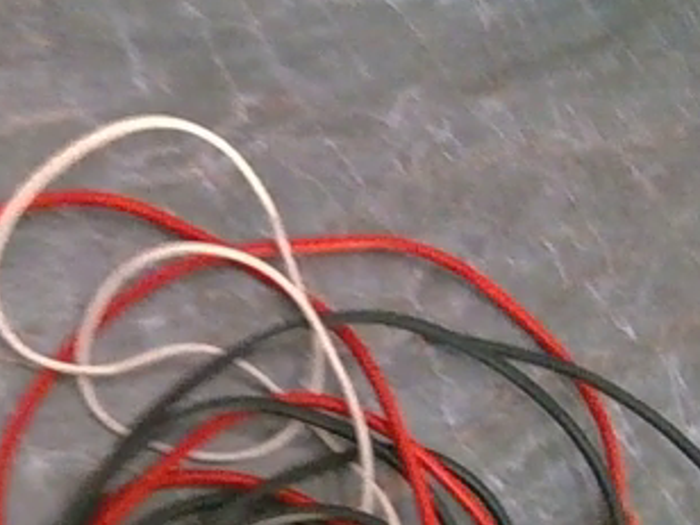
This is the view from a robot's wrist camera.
Depth comparison of the spot at pixel (x=478, y=348) and the spot at pixel (x=114, y=285): the farther is the spot at pixel (x=478, y=348).
Relative to the camera, the spot at pixel (x=278, y=114) sits at a depth of 222 millimetres.
The camera's distance to the spot at pixel (x=635, y=157) is greater than its distance to the spot at pixel (x=194, y=226) by 71 millimetres.
The spot at pixel (x=582, y=135) lies at roughly 266 millimetres from the camera.
The camera is separated from the spot at pixel (x=694, y=430) by 248 millimetres.
Going straight from the spot at pixel (x=278, y=114) to the spot at pixel (x=635, y=157) covers 111 millimetres.
